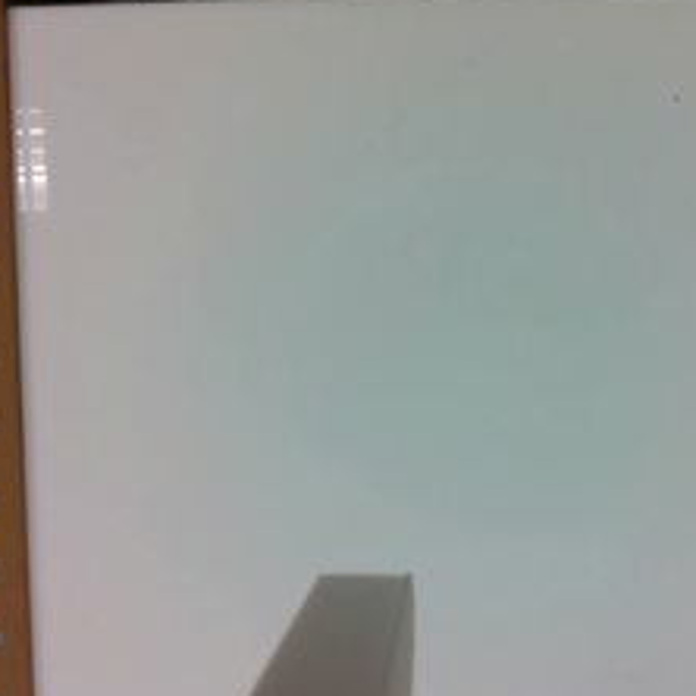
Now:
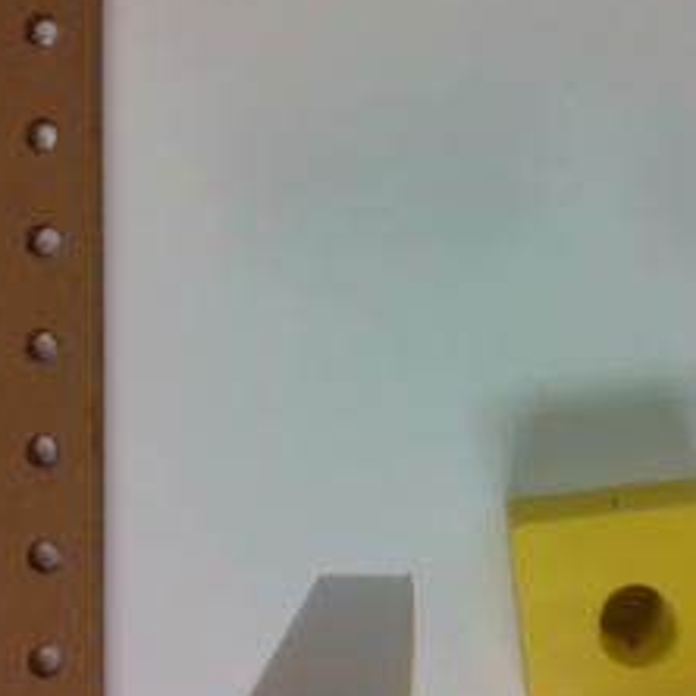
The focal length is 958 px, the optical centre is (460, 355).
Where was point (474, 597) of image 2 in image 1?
out of view
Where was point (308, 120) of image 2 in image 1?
[170, 553]
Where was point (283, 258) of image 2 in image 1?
[155, 647]
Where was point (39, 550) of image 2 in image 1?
out of view
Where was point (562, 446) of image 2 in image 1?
out of view
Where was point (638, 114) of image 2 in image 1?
[396, 546]
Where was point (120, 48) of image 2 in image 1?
[40, 507]
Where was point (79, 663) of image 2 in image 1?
out of view
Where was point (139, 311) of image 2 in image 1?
[57, 685]
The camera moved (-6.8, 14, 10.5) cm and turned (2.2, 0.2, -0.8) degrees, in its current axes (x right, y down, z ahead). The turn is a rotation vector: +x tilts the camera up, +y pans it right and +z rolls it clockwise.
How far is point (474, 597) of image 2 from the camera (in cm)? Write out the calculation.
Same point in image 1: out of view, so can't triangulate
Estimated depth ≈ 23.6 cm
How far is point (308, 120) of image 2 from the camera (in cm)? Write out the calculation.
Same point in image 1: (170, 553)
Lens distortion: small
Corrected for the turn = (170, 553) rotated by (-2.2, -0.2, 0.8) degrees = (161, 588)
Disparity in y = 588 − 120 = 468 px
Pixels from centre = 588 − 355 = 233 px
Depth = (focal length × move down − pixels from centre × move ahead) / disparity = (958 × 14 − 233 × 10.5) / 468 = (13412 − 2446.5) / 468 = 10965.5 / 468 = 23.4 cm
